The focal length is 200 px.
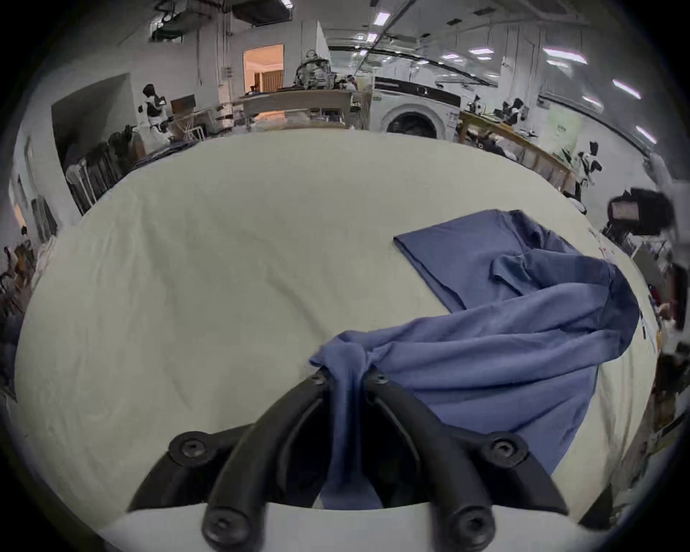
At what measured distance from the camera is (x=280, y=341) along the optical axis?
0.136m

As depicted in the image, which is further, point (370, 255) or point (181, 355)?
point (370, 255)

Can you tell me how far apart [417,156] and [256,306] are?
1.652 ft

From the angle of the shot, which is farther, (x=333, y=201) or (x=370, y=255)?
(x=333, y=201)

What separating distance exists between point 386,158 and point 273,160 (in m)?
0.242

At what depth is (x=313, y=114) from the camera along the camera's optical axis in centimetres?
142.5

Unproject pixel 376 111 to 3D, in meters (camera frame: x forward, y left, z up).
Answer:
(0.960, -0.188, 0.991)

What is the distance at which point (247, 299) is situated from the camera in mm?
154

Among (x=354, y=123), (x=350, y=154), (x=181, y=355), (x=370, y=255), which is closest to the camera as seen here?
(x=181, y=355)

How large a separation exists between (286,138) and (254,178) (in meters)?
0.328

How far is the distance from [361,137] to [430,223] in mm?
477

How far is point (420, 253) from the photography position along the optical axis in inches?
7.91

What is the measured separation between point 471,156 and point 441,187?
0.469m

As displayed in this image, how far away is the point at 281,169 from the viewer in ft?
1.062

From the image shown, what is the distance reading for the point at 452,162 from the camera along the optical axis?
1.494 feet

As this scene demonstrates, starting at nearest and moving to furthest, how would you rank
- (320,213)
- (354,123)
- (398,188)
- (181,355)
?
(181,355)
(320,213)
(398,188)
(354,123)

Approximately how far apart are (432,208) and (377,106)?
113.7cm

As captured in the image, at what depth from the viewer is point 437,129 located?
1.030 m

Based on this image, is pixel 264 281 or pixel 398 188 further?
pixel 398 188

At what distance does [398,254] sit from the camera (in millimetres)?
198

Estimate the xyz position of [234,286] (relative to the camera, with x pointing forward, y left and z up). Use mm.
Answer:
(160, 95, -9)

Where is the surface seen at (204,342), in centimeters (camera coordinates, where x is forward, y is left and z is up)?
(12.7, 10.7, -5.0)

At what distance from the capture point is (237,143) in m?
0.500
